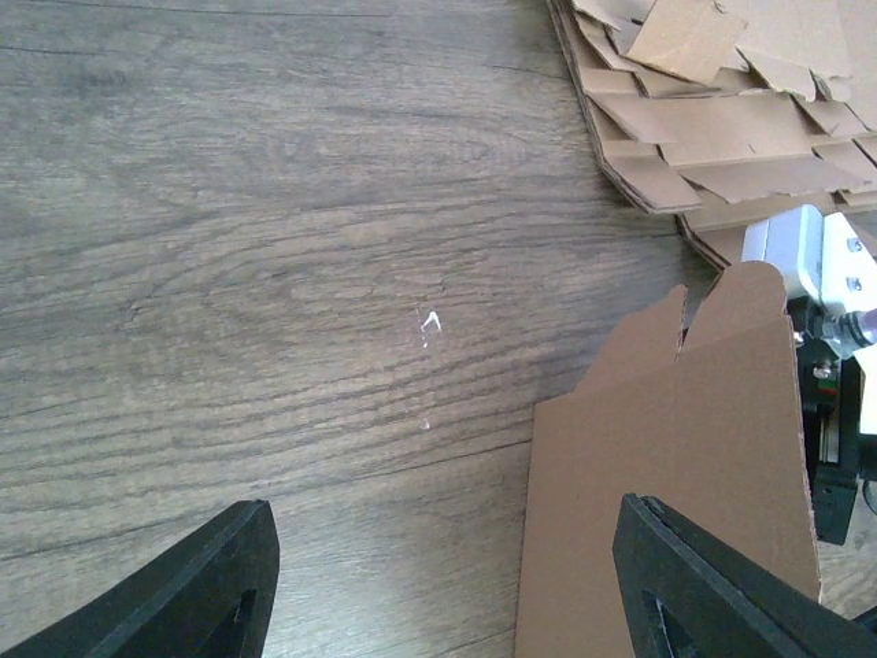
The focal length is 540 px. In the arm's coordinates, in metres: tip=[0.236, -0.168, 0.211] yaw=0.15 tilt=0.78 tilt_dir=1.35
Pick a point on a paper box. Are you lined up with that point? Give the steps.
Paper box: pixel (689, 421)
Spot straight below the gripper: (317, 502)
Offset right in the picture ≈ 0.119 m
Offset up in the picture ≈ 0.029 m
Picture right, in the arm's axes = (cos(yaw), sin(yaw)) = (cos(0.15), sin(0.15)) = (0.989, 0.149)
Picture up, in the arm's axes = (-sin(yaw), cos(yaw)) = (-0.149, 0.989)
Move = offset right × picture right + offset up × picture up = 0.119 × (0.989, 0.149) + 0.029 × (-0.149, 0.989) = (0.113, 0.046) m
Goal = tip + move = (0.236, -0.168) + (0.113, 0.046) = (0.349, -0.122) m
Length of the move = √(0.113² + 0.046²) = 0.122 m
Lined up (within 0.02 m)? 0.122 ≥ 0.02, so no
